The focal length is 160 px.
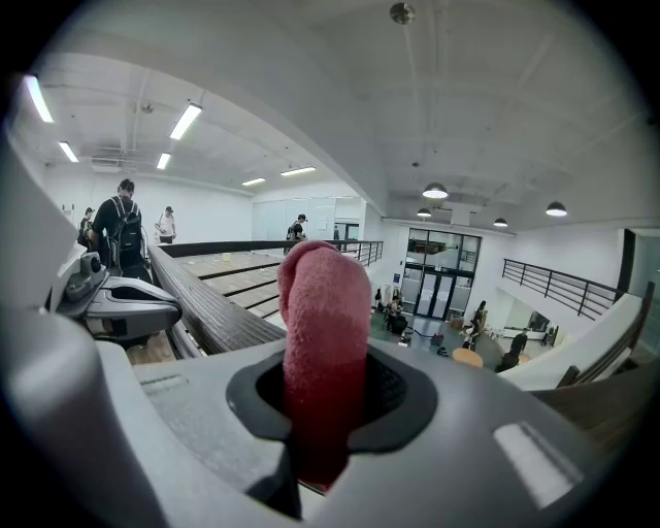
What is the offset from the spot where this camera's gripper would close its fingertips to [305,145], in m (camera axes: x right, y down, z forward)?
(-0.324, -1.339, 1.420)

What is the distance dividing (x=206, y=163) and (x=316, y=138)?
5722 millimetres

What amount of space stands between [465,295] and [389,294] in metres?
3.67

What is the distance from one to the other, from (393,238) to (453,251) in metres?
2.81

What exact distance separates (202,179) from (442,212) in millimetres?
9439

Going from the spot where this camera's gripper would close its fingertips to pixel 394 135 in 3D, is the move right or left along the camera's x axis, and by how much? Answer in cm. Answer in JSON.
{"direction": "right", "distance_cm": 132.0}

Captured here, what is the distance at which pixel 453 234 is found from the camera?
5893 millimetres

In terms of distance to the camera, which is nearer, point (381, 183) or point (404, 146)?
point (404, 146)

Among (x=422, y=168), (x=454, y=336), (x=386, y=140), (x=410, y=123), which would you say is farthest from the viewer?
(x=454, y=336)

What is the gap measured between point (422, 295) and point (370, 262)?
344.3 cm

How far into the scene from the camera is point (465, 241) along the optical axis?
18.687 ft

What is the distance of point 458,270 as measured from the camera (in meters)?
5.94

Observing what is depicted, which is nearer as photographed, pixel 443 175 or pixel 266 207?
pixel 443 175

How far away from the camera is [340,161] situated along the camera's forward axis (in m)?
2.01

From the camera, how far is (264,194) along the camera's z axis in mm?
5995

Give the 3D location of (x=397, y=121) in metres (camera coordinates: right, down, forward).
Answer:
(1.234, -2.720, 2.347)

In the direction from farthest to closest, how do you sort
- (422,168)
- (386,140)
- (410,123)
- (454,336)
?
(454,336), (422,168), (386,140), (410,123)

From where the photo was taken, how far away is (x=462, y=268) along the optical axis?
5861mm

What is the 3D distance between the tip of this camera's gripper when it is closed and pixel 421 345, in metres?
6.28

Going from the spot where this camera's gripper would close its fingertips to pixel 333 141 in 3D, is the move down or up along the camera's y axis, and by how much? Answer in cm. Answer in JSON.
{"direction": "up", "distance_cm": 157.7}

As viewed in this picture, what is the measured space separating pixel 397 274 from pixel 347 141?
6104mm

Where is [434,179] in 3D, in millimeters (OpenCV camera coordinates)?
(3231, -2562, 4221)

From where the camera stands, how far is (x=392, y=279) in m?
7.00

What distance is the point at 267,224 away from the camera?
599.2 centimetres

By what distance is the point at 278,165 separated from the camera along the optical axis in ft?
15.75

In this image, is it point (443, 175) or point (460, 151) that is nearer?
point (460, 151)

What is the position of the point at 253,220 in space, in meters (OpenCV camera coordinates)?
(-3.635, -1.726, 6.347)
